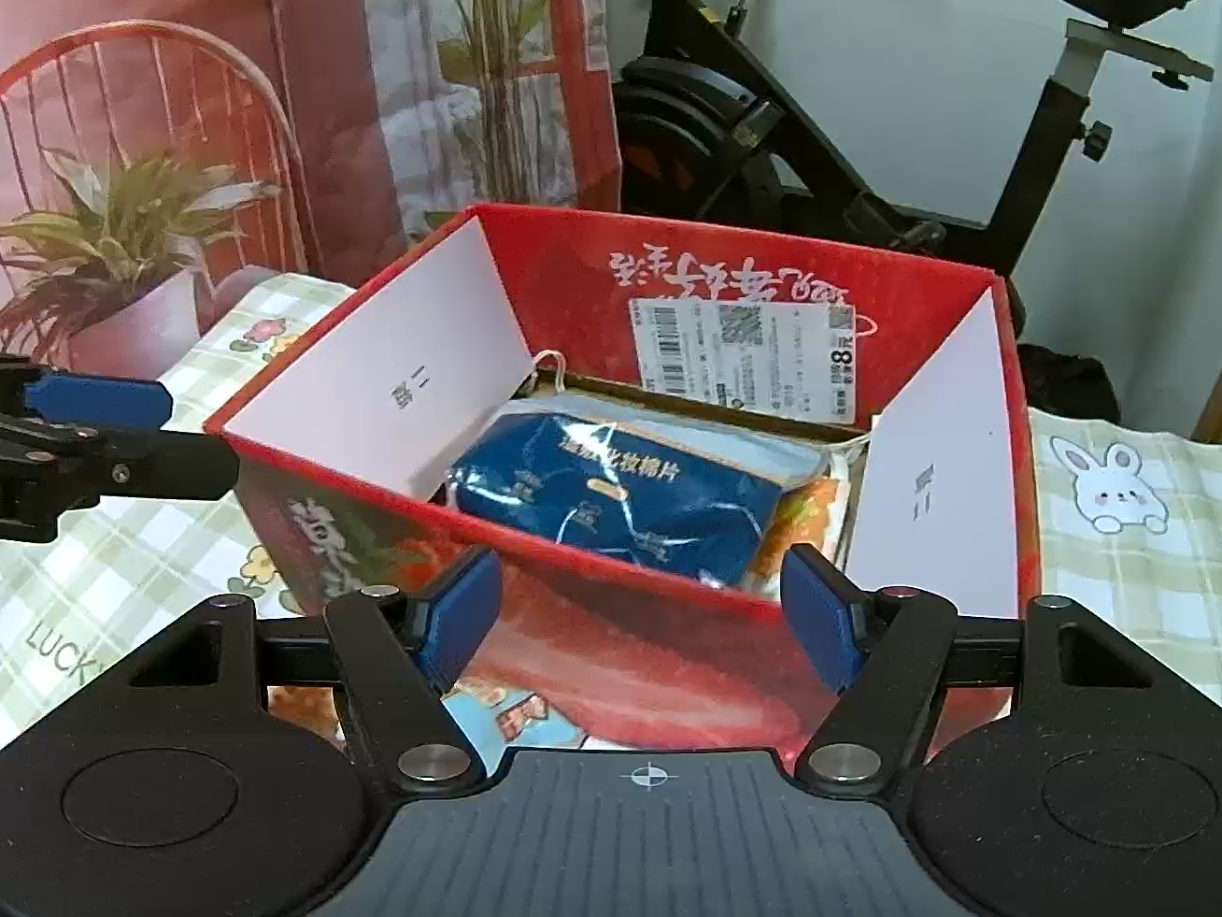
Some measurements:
- What's the range from the camera to the paper label near [774, 358]? (in cm)
- 39.0 cm
- How long do you think the paper label near [774, 358] is? (in cm)
- 13.1 cm
- Give the depth of the red cardboard box near [348, 430] relative to the camera. (in cm)
- 31.7 cm
